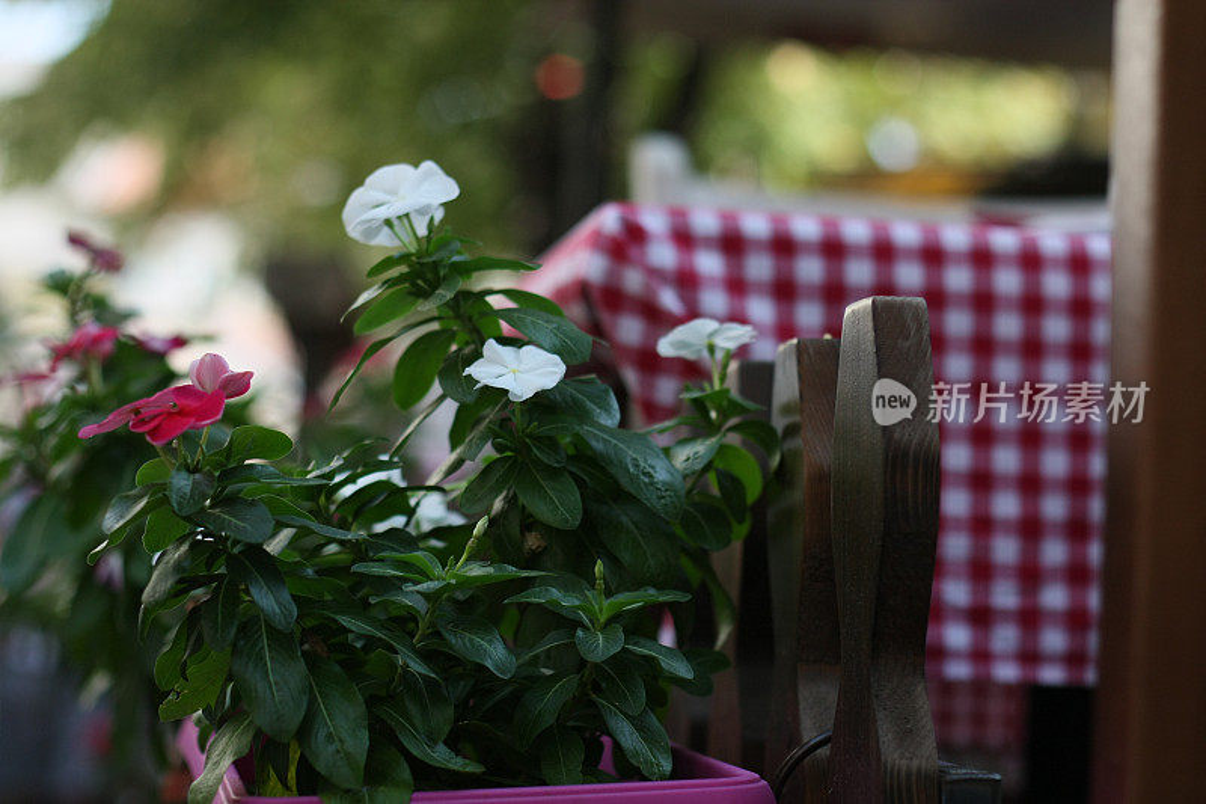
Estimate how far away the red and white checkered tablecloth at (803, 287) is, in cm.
313.8
